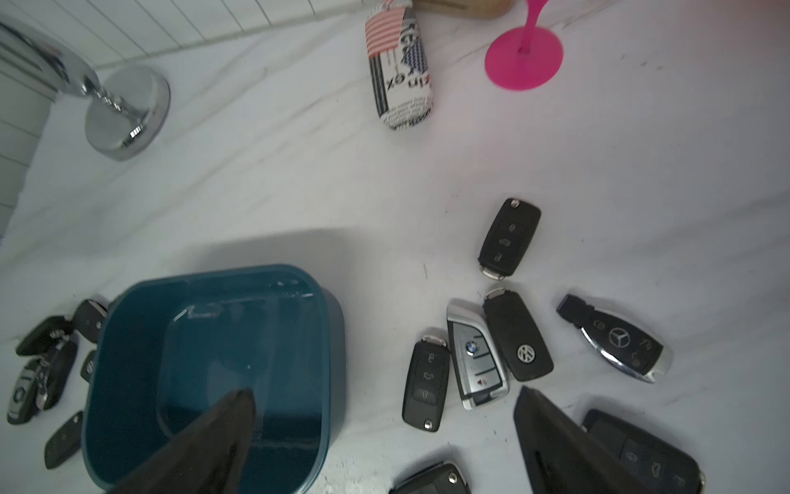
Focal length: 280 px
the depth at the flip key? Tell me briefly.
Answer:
In camera coordinates, the flip key has a depth of 0.229 m.
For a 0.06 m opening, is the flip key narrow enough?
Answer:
Yes.
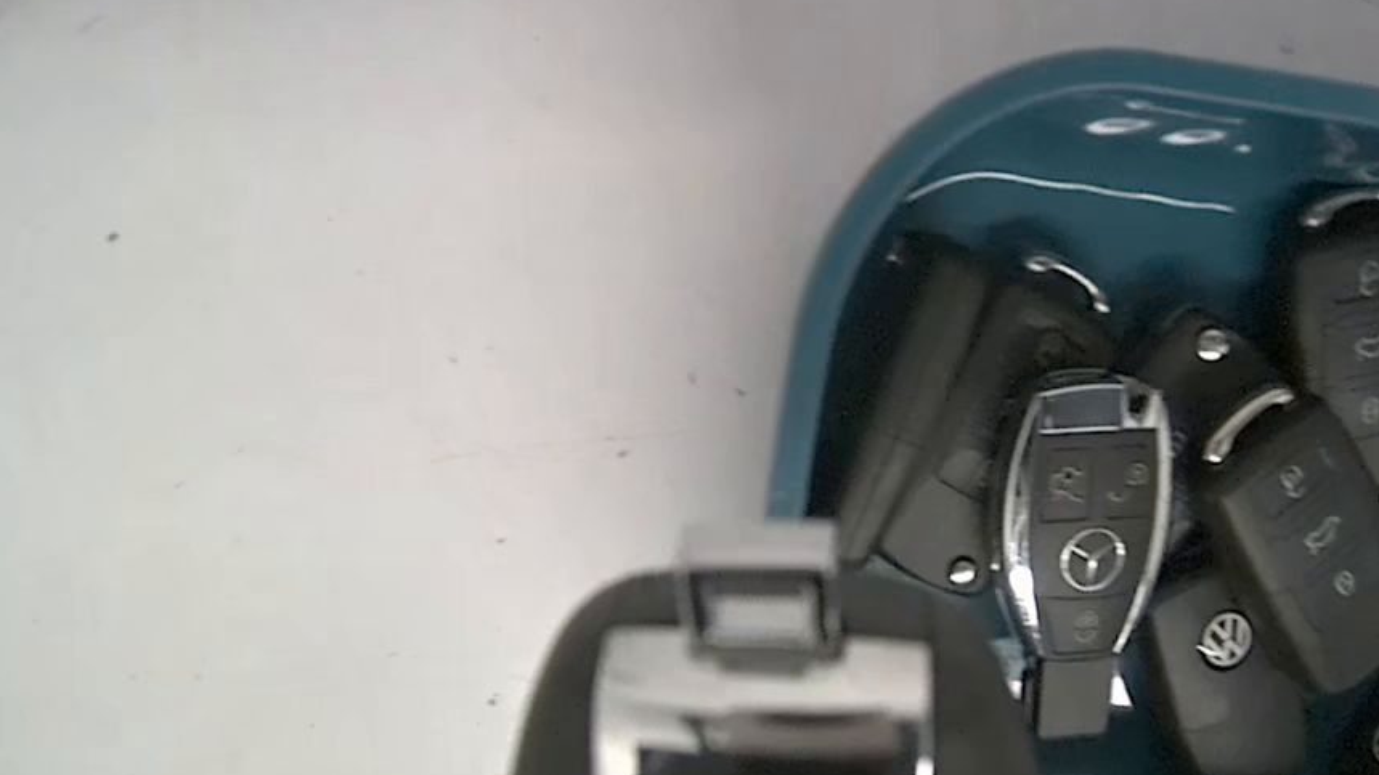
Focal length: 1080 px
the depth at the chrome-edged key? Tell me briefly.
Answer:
In camera coordinates, the chrome-edged key has a depth of 0.216 m.
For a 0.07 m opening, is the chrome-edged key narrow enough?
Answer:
Yes.
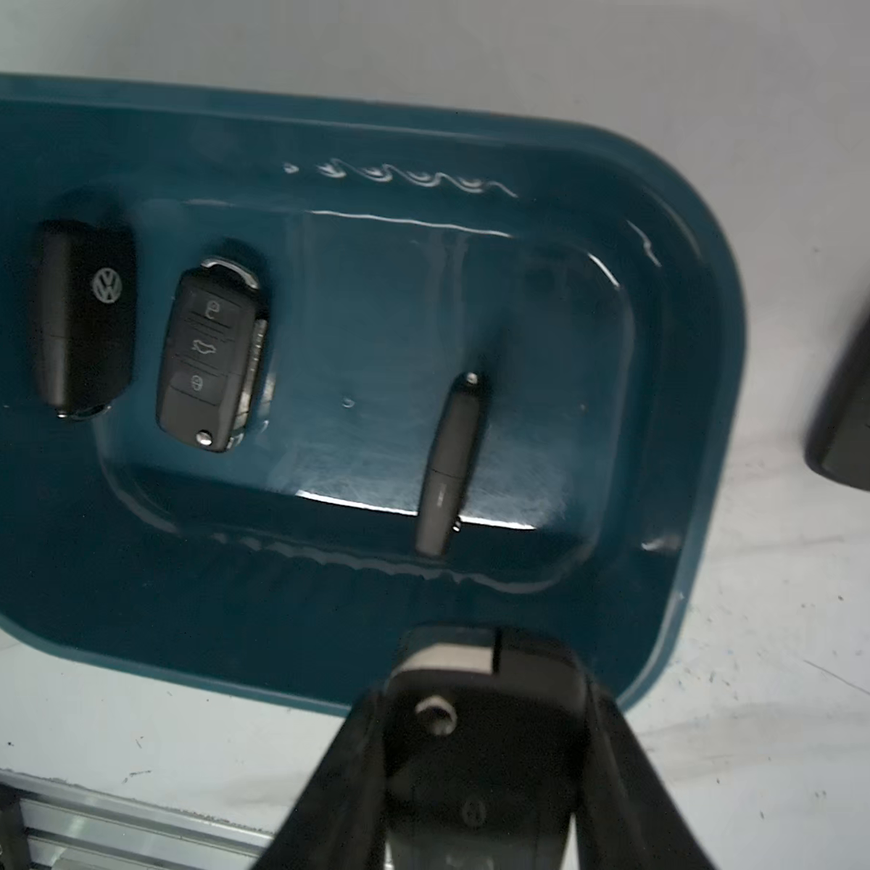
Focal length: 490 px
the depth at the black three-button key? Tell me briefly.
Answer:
In camera coordinates, the black three-button key has a depth of 0.174 m.
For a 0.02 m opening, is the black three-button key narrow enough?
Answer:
No.
